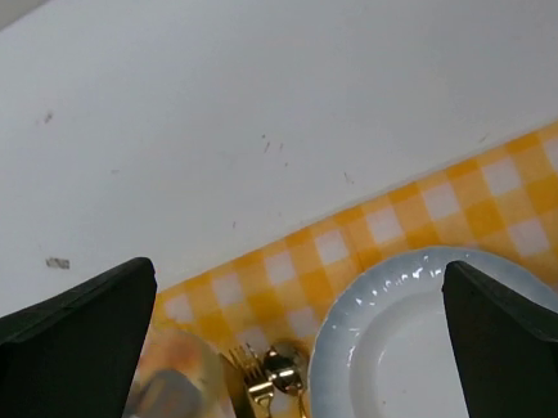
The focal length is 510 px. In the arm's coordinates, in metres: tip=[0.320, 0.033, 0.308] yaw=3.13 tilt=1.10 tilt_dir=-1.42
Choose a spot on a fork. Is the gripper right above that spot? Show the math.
Fork: pixel (260, 387)
Spot straight below the gripper: (414, 297)
Error right in the image ≈ -0.135 m
Error up in the image ≈ -0.076 m
Image right, in the arm's axes = (cos(yaw), sin(yaw)) = (cos(3.13), sin(3.13)) = (-1.000, 0.012)
Image up, in the arm's axes = (-sin(yaw), cos(yaw)) = (-0.012, -1.000)
Move = error right * image right + error up * image up = -0.135 * (-1.000, 0.012) + (-0.076) * (-0.012, -1.000) = (0.136, 0.074) m
Goal = tip + move = (0.320, 0.033) + (0.136, 0.074) = (0.456, 0.107) m
Distance to move = sqrt(0.136^2 + 0.074^2) = 0.155 m
Lined up (within 0.02 m)? 0.155 >= 0.02, so no
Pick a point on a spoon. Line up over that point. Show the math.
Spoon: pixel (286, 359)
Spot straight below the gripper: (414, 297)
Error right in the image ≈ -0.107 m
Error up in the image ≈ -0.050 m
Image right, in the arm's axes = (cos(yaw), sin(yaw)) = (cos(3.13), sin(3.13)) = (-1.000, 0.012)
Image up, in the arm's axes = (-sin(yaw), cos(yaw)) = (-0.012, -1.000)
Move = error right * image right + error up * image up = -0.107 * (-1.000, 0.012) + (-0.050) * (-0.012, -1.000) = (0.108, 0.049) m
Goal = tip + move = (0.320, 0.033) + (0.108, 0.049) = (0.428, 0.082) m
Distance to move = sqrt(0.108^2 + 0.049^2) = 0.119 m
Lined up before moving (within 0.02 m)? 0.119 >= 0.02, so no
